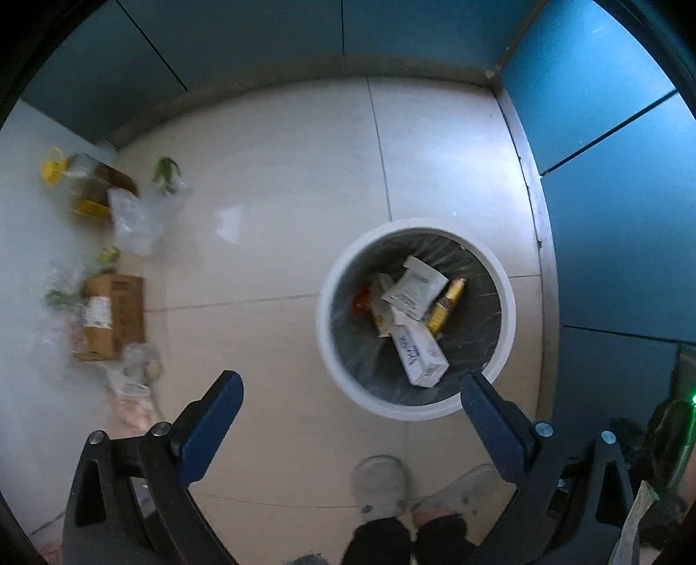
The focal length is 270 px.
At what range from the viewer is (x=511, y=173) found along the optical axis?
53.5cm

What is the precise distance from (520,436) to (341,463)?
2.040 feet

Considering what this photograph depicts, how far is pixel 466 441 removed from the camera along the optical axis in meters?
0.547

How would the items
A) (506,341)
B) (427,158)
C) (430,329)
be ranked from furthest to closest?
(427,158), (430,329), (506,341)

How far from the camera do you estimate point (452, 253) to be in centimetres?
33.4

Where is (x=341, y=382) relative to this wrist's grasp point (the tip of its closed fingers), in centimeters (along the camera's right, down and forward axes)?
(-1.0, 7.0, 17.1)

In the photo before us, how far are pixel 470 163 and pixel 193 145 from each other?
0.742 metres

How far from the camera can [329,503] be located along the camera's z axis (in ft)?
1.810

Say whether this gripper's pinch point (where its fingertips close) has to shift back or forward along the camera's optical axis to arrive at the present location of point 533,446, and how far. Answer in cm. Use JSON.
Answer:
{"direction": "back", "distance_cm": 7.5}

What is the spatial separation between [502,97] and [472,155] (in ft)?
0.790

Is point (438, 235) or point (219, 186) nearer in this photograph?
point (438, 235)

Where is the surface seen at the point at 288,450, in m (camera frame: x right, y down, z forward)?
(-0.152, 0.383, 0.554)

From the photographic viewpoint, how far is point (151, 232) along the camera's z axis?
477 millimetres

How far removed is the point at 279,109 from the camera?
563 millimetres

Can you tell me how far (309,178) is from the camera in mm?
560

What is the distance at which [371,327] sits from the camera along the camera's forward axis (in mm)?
460

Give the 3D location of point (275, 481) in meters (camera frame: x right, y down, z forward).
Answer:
(-0.199, 0.497, 0.553)

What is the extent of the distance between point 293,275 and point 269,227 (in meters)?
0.123

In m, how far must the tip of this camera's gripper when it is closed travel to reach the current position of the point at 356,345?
0.257

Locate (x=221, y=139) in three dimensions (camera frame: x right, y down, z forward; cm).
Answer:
(-34.8, -41.5, 56.6)

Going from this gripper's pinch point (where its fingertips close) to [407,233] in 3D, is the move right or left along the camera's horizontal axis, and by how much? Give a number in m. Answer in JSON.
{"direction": "right", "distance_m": 0.069}

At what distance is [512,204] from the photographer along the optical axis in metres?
0.537

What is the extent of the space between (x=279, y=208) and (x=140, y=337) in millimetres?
505

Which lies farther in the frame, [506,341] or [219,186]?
[219,186]

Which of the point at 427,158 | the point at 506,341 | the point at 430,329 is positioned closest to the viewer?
the point at 506,341

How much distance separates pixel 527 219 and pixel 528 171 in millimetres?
123

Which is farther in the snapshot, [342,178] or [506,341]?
[342,178]
